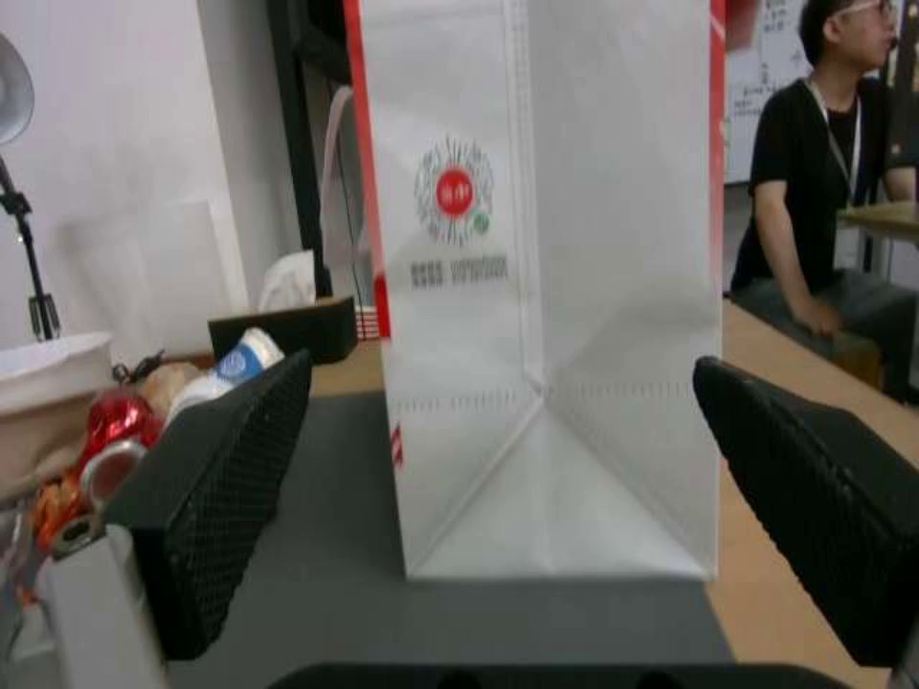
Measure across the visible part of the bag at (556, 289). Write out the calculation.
Actual size ~ 18.1 cm
Edge pixels: (387, 292), (719, 287)
Size in the image = sqrt((719 - 387)**2 + (292 - 287)**2) = 332 px
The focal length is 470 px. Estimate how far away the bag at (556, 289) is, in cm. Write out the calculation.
Distance = focal length * actual size / size in the image = 470 * 18.1 / 332 = 25.6 cm
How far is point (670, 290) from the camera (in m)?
0.247
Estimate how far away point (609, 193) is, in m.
0.241
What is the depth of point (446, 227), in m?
0.259
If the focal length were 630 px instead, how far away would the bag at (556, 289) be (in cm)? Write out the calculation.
Distance = focal length * actual size / size in the image = 630 * 18.1 / 332 = 34.3 cm
